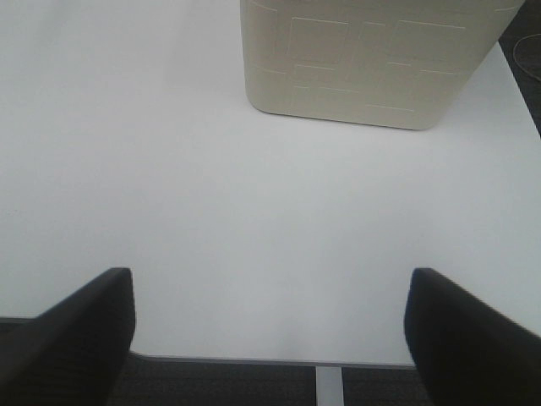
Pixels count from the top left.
| fingers to the beige bin near <372, 59> forward along the gripper's pointing direction (inches) | 12 |
| TCP lateral offset to the beige bin near <372, 59> (inches; positive means right) | +4 |
| Fingers up or down in cam image for the beige bin near <372, 59> | up |
